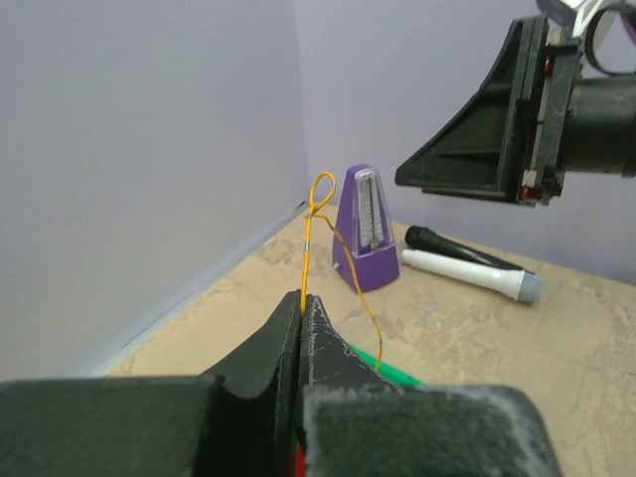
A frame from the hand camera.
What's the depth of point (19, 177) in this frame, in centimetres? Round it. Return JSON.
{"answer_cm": 45}
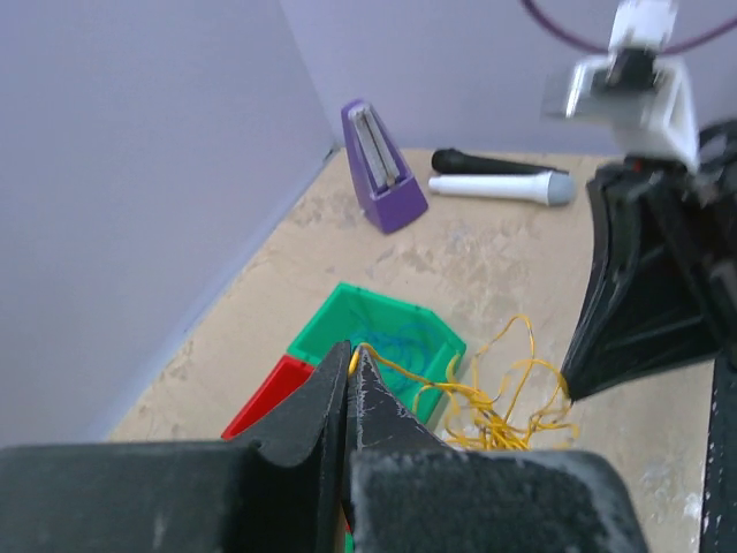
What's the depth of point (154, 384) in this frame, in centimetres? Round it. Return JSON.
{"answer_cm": 69}
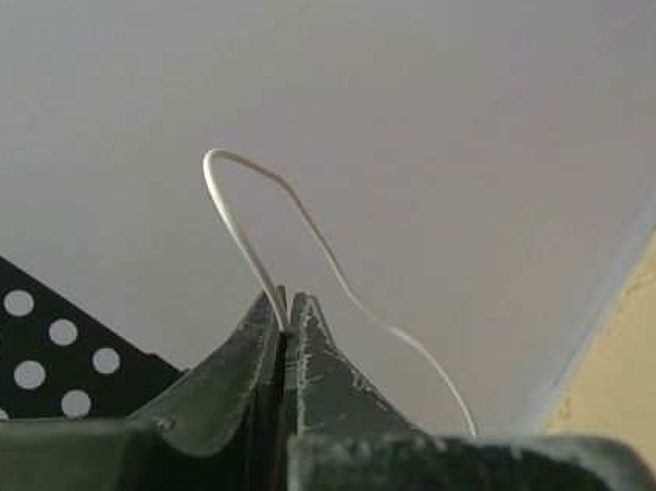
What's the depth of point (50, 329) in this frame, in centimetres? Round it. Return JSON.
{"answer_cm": 50}
